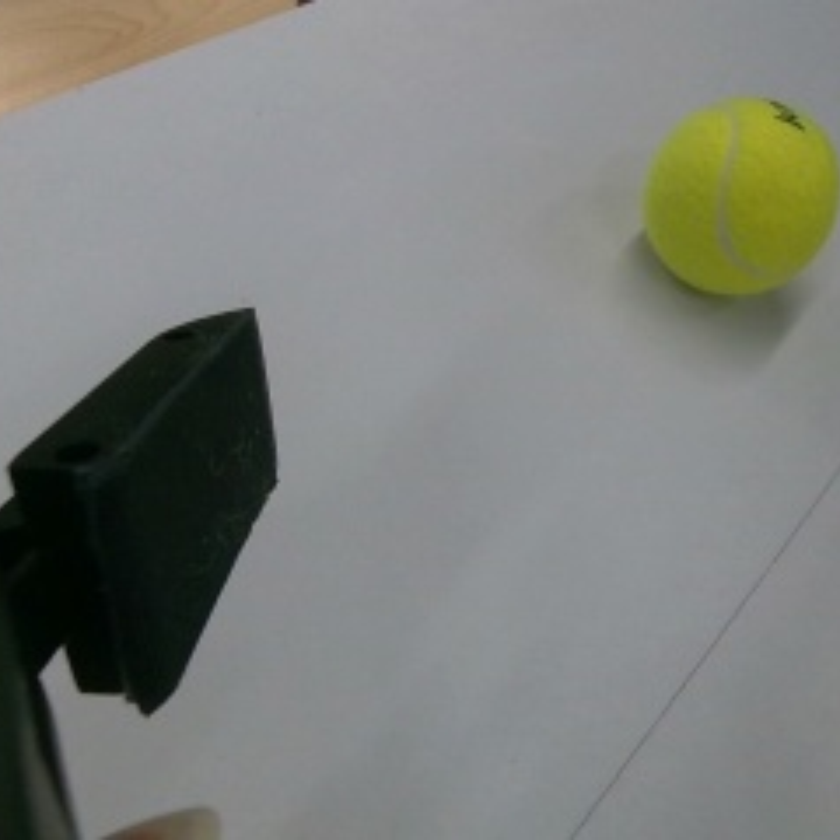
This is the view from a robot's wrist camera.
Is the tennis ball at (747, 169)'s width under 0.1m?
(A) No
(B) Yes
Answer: B
